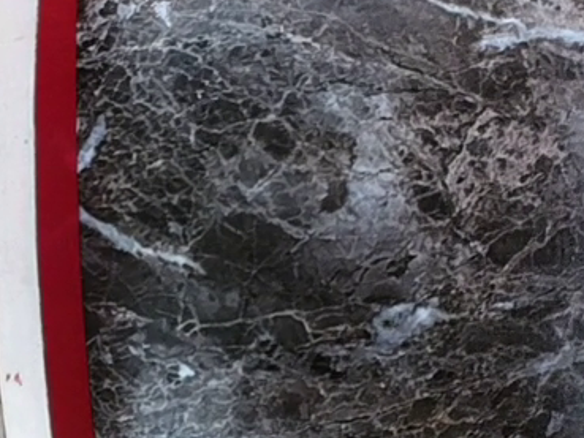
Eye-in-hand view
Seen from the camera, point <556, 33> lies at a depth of twelve centimetres.
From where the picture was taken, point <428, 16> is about thirteen centimetres away.
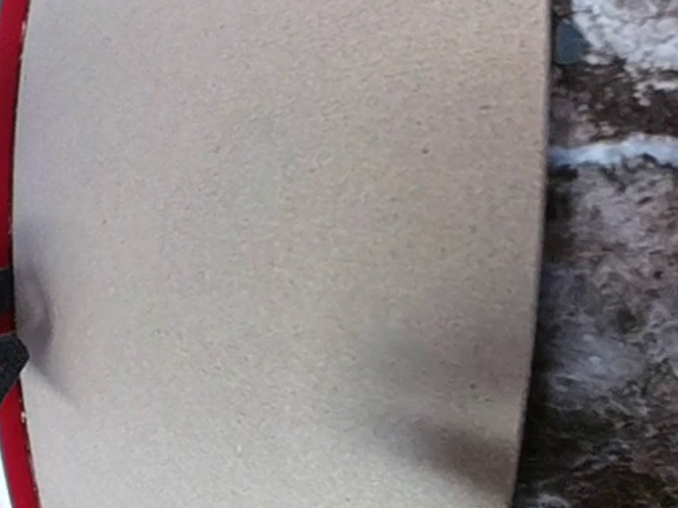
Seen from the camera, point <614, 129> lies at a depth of eight centimetres.
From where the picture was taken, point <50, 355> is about twenty-five centimetres away.
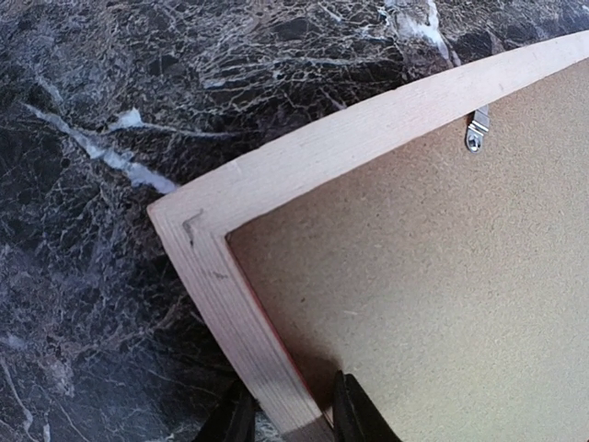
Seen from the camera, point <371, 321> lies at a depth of ten centimetres.
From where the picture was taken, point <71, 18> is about eight centimetres away.
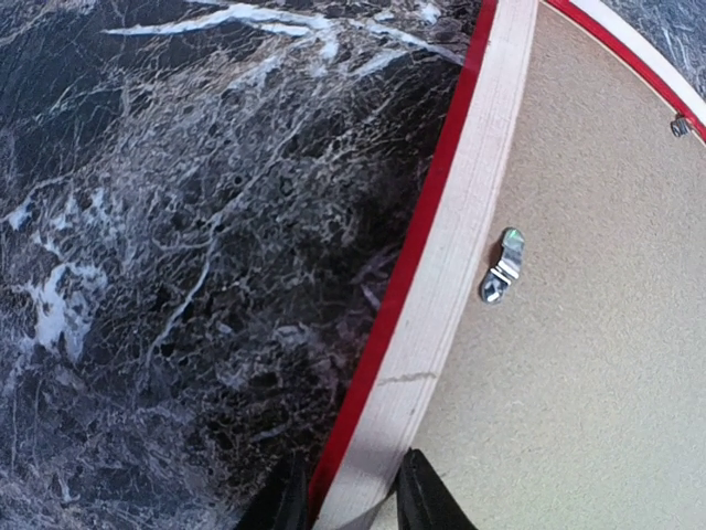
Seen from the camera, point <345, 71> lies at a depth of eleven centimetres.
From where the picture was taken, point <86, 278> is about nine centimetres away.
